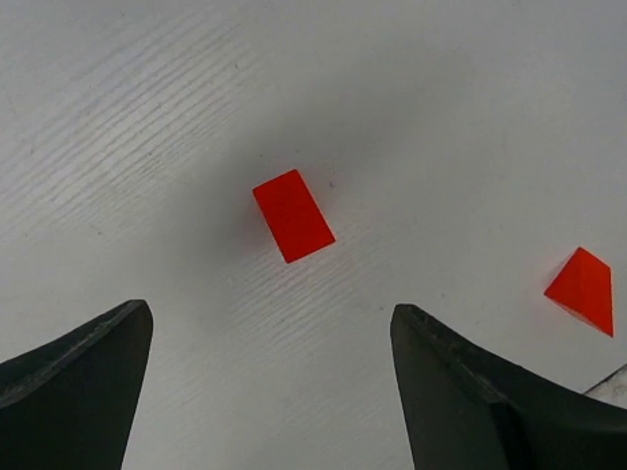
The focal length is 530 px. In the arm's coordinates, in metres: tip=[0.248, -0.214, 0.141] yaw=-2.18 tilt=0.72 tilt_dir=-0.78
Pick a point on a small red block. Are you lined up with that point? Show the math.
Small red block: pixel (293, 217)
Going straight down, the gripper lands at: (243, 243)
Offset right in the image: about 0.022 m
Offset up in the image: about 0.015 m
Image right, in the arm's axes = (cos(yaw), sin(yaw)) = (cos(-2.18), sin(-2.18)) = (-0.572, -0.820)
Image up, in the arm's axes = (-sin(yaw), cos(yaw)) = (0.820, -0.572)
Move = offset right * image right + offset up * image up = 0.022 * (-0.572, -0.820) + 0.015 * (0.820, -0.572) = (0.000, -0.027) m
Goal = tip + move = (0.248, -0.214) + (0.000, -0.027) = (0.248, -0.241) m
Distance to move = sqrt(0.000^2 + (-0.027)^2) = 0.027 m
Lined up (within 0.02 m)? 0.027 >= 0.02, so no
